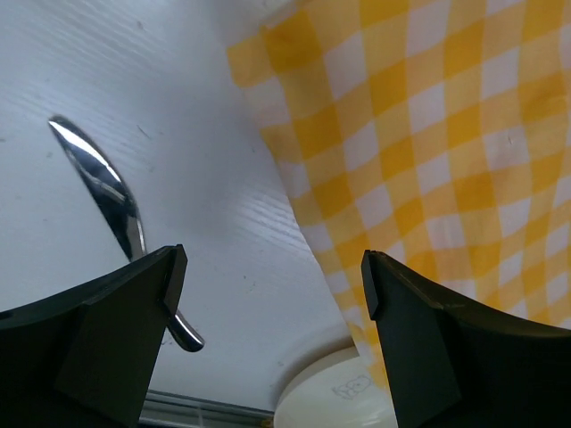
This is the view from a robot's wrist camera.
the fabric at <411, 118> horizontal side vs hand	right
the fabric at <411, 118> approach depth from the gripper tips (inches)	4
